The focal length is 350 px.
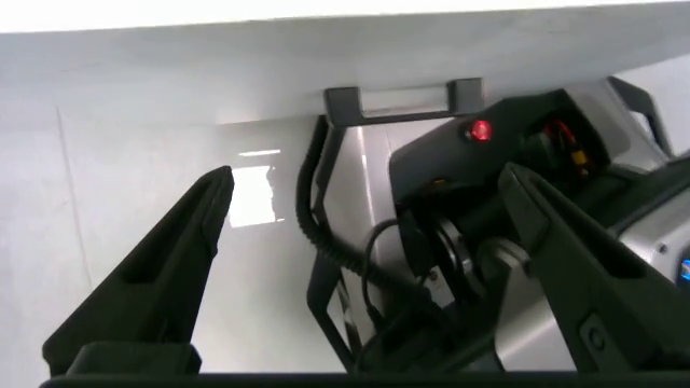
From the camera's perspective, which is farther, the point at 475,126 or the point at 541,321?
the point at 475,126

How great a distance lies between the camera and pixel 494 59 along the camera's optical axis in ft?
0.549

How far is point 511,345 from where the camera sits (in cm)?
24.1

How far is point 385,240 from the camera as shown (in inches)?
17.19

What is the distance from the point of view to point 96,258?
56.4cm

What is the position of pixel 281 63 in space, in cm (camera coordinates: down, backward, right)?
(-5.2, -13.5, -2.3)

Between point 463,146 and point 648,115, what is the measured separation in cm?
30.4

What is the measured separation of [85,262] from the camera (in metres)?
0.563

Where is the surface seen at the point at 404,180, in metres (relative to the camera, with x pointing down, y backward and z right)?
(-0.023, -0.440, 0.077)

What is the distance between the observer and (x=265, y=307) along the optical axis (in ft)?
2.105

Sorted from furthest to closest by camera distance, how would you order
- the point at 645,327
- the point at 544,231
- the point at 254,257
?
the point at 254,257 > the point at 544,231 > the point at 645,327

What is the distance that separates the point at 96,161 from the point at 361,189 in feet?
1.395

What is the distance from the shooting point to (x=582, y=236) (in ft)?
0.308

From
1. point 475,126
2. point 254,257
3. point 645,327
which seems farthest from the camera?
point 254,257

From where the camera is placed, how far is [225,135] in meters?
0.576

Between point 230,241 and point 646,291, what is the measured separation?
0.593m

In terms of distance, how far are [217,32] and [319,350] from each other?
688mm

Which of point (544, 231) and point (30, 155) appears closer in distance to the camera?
point (544, 231)

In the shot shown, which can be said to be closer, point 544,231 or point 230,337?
point 544,231

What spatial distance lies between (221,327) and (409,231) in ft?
1.302

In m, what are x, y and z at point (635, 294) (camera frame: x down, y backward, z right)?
(0.021, -0.075, 0.063)

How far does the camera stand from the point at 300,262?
0.645 meters
